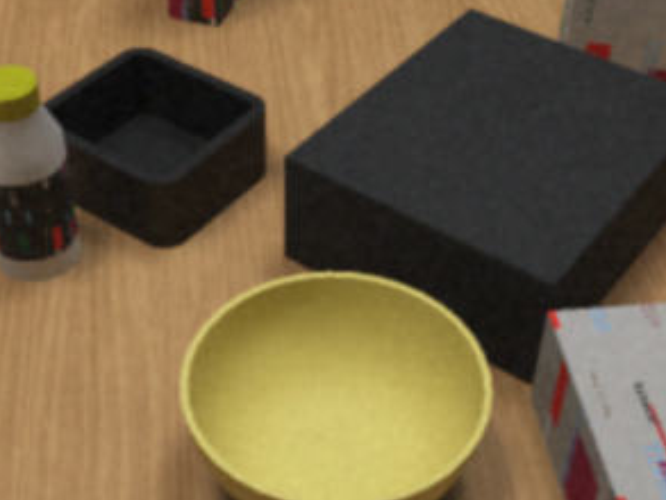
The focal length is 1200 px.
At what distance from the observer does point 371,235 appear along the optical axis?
0.60m

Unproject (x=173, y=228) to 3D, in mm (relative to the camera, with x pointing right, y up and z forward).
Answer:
(-87, 12, 650)

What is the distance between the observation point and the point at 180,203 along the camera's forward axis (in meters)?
0.64

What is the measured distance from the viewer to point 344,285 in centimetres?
56.6

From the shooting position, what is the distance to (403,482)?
1.767 ft

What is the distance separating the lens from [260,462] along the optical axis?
0.55 metres

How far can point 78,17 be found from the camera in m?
0.83

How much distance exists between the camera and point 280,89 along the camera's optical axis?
77.3cm

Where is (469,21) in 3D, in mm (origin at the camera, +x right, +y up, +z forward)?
(80, 134, 706)

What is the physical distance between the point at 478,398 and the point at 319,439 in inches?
3.20

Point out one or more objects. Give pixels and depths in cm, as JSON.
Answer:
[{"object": "bottle", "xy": [23, 178], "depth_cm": 58.9}]

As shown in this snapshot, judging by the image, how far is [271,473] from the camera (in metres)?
0.54

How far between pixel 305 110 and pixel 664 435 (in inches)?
13.69
